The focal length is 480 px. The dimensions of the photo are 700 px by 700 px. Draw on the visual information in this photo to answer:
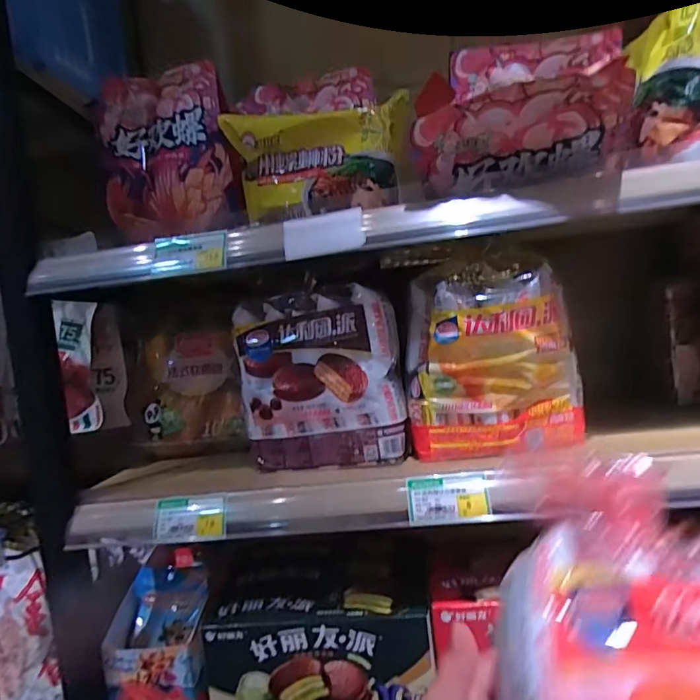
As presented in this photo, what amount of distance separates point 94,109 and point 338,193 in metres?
0.35

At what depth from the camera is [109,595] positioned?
61.1cm

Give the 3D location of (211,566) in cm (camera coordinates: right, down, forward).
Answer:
(-17.0, 26.6, 59.1)

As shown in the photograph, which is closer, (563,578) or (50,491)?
(563,578)

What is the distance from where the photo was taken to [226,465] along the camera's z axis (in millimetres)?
625

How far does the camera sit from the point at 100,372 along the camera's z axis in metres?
0.62

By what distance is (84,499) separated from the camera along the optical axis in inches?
20.77

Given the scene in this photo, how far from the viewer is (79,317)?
62.7cm

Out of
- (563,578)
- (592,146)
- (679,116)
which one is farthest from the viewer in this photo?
(679,116)

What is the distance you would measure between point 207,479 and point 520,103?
525 mm

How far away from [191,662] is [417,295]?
463mm

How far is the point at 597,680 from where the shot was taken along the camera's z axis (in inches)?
9.02

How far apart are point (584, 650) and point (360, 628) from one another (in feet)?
0.98

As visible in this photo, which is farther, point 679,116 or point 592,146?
point 679,116

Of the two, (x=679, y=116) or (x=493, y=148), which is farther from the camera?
(x=679, y=116)

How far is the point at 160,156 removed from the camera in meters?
0.62

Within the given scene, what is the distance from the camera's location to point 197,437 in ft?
2.05

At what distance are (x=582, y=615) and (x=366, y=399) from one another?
0.28 m

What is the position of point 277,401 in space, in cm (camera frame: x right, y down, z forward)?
(-7.6, 5.3, 50.2)

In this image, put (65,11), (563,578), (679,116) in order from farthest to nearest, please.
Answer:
1. (65,11)
2. (679,116)
3. (563,578)

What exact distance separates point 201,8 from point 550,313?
0.70m

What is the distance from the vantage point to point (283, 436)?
515 mm

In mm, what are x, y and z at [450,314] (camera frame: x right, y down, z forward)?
(93, -33, 449)
